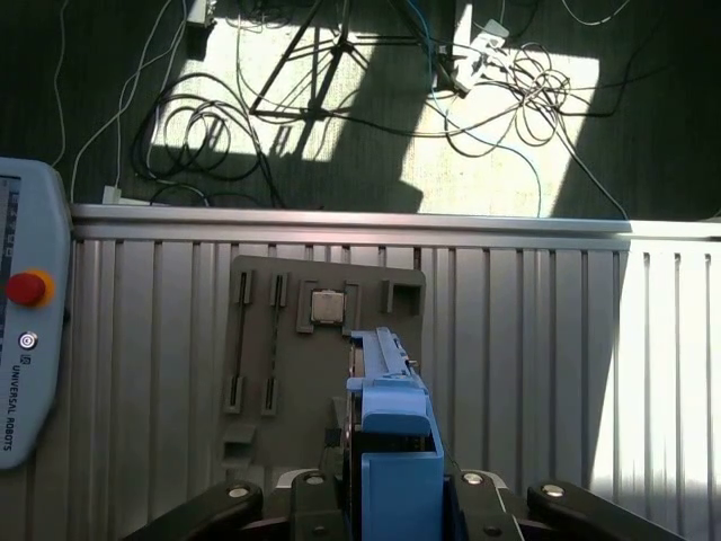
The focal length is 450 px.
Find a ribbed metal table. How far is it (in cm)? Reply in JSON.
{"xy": [530, 338], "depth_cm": 51.0}
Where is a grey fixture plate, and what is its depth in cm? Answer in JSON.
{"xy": [261, 326], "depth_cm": 46.6}
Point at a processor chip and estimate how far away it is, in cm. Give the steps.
Pixel: (329, 304)
Edges: (326, 325), (328, 290)
Size in the image = sqrt((328 - 326)^2 + (325 - 290)^2) = 35 px
Physical size ≈ 3.6 cm
Depth = focal length * physical size / size in the image = 450 * 3.6 / 35 = 46.3 cm
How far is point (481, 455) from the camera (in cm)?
49.9
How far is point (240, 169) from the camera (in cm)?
132.5
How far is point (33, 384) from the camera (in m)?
0.42
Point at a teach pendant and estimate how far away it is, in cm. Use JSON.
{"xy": [27, 338], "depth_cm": 42.0}
